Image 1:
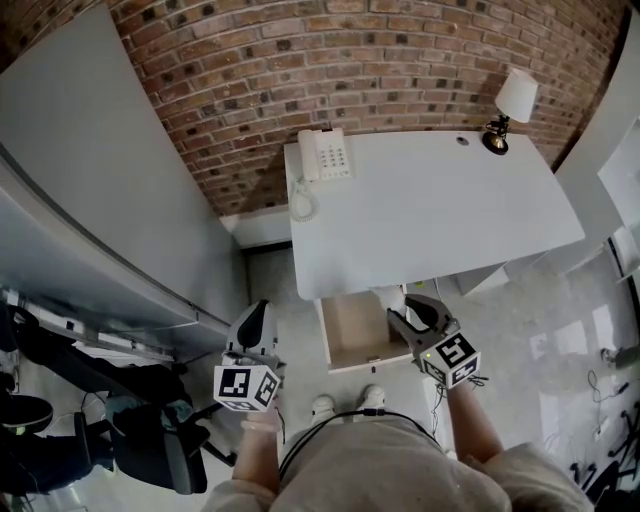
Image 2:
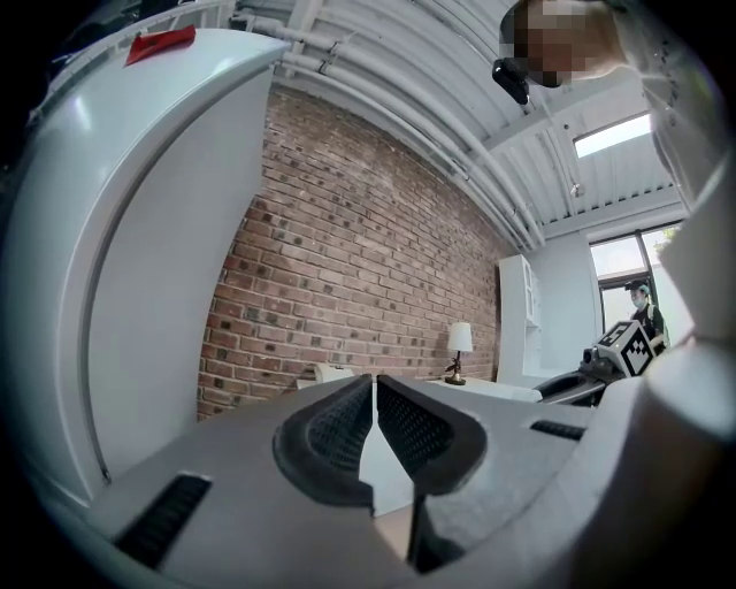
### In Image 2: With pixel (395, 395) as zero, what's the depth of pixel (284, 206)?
60.6 cm

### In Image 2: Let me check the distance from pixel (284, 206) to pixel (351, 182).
40.8 cm

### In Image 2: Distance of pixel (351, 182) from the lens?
87.8 cm

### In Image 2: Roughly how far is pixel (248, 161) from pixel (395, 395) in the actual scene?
65.7 cm

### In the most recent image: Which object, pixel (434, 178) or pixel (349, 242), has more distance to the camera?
pixel (434, 178)

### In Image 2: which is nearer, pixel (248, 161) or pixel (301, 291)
pixel (248, 161)

